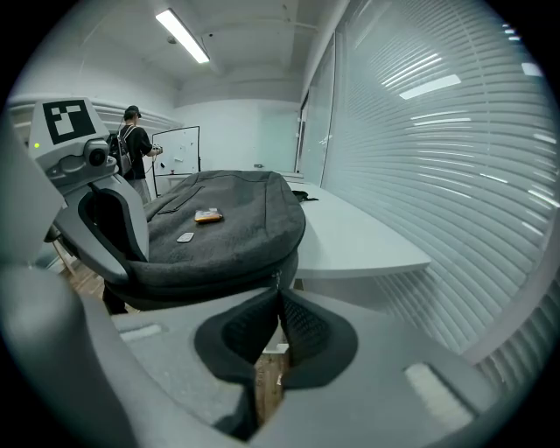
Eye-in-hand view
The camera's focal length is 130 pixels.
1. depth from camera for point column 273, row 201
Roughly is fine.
273mm
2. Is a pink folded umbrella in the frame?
No
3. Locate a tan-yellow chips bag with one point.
Not in view
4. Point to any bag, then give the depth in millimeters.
column 227, row 228, 174mm
